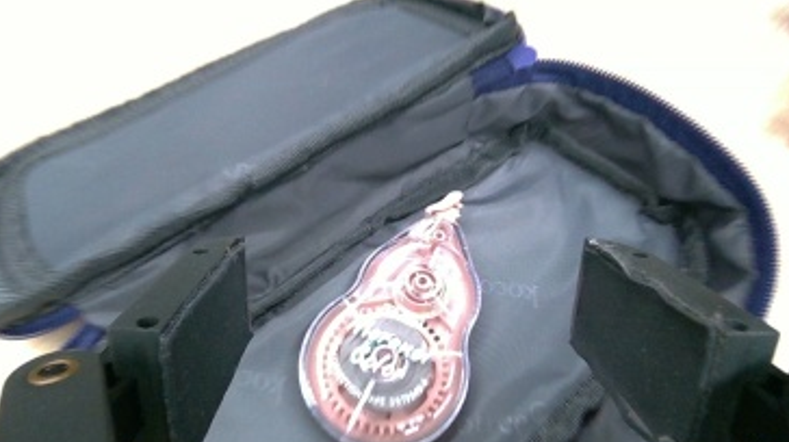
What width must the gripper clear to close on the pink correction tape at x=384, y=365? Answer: ~1.9 inches
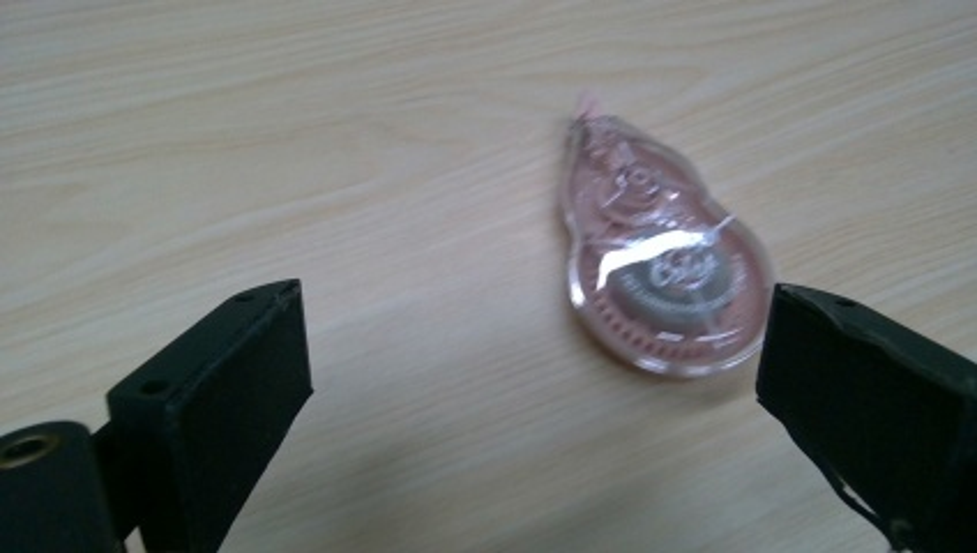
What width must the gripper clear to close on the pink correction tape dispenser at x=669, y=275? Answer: ~1.9 inches
